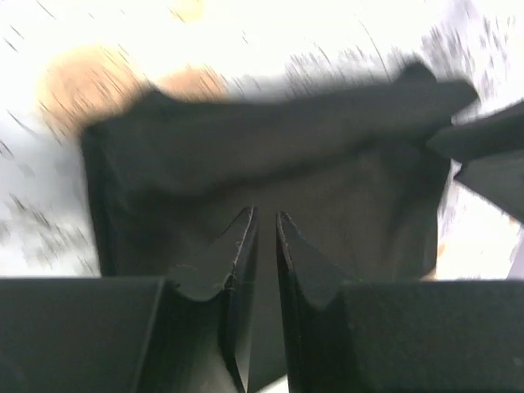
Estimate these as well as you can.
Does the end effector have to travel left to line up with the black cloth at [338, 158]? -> No
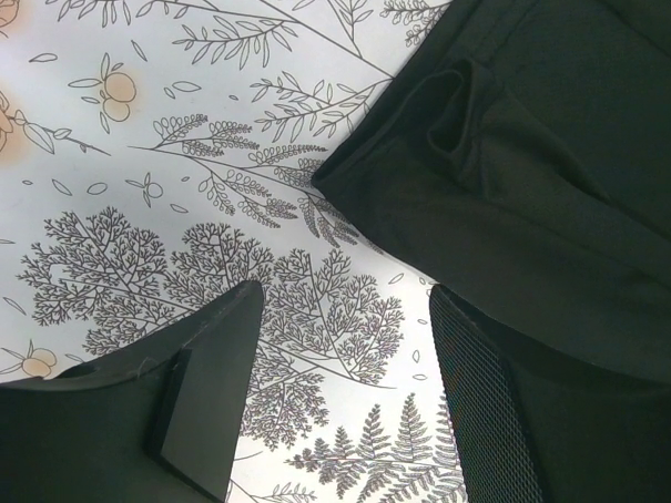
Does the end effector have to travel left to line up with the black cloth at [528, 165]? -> No
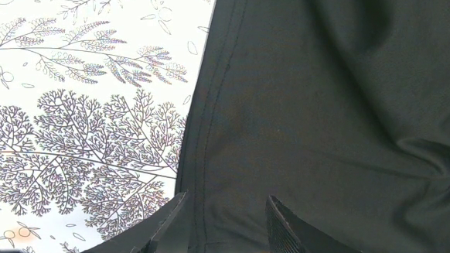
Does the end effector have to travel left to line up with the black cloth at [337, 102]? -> No
